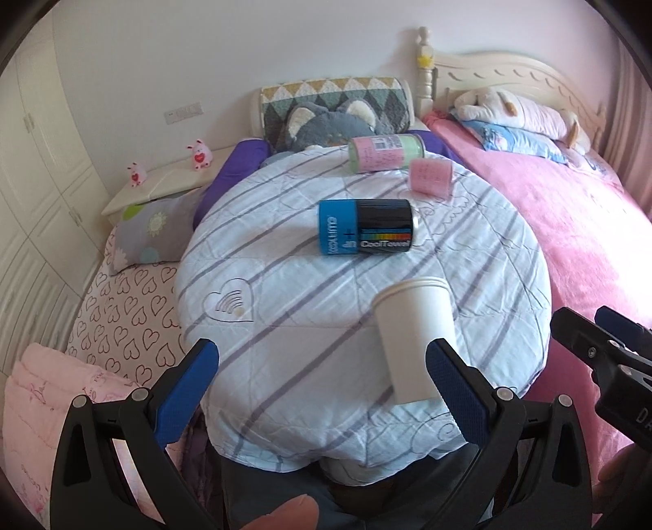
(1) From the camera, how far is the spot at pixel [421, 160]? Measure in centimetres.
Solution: 34.9 centimetres
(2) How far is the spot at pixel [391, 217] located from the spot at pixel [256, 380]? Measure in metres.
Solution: 0.219 metres
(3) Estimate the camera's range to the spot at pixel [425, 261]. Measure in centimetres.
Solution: 28.9 centimetres
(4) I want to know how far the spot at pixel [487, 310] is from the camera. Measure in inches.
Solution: 9.0 inches
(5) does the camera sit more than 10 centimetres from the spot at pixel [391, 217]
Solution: yes
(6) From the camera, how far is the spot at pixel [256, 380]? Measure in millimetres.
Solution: 217 millimetres
